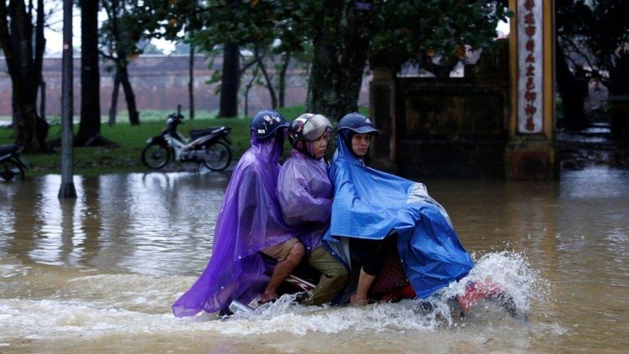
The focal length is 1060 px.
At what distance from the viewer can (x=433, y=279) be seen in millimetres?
6614

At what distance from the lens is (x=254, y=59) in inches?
1716

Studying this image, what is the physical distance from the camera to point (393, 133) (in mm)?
18251

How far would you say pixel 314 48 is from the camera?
1616cm

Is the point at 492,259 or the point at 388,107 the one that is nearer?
the point at 492,259

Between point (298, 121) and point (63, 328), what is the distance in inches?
80.1

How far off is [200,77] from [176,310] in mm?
47349

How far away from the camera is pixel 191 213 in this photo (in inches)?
538

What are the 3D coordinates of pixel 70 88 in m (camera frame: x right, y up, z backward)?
(-3.46, 1.25, -15.03)

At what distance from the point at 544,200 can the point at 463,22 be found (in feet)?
9.62

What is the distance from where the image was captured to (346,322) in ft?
22.2

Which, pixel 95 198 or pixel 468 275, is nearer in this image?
pixel 468 275

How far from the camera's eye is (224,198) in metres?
7.25

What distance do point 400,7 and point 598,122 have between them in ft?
66.4

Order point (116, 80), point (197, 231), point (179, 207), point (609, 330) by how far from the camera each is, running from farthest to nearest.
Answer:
point (116, 80), point (179, 207), point (197, 231), point (609, 330)

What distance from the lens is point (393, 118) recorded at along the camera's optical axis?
18.3 metres

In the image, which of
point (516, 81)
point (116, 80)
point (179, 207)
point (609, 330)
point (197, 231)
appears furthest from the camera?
point (116, 80)

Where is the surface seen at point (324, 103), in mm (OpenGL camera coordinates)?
(156, 1094, -15836)

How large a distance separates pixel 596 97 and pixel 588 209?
3069 centimetres

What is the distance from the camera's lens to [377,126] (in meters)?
18.1

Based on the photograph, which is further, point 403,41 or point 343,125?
point 403,41

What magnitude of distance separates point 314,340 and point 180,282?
2493mm

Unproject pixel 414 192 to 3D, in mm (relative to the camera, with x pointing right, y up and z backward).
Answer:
(656, -105, -6989)
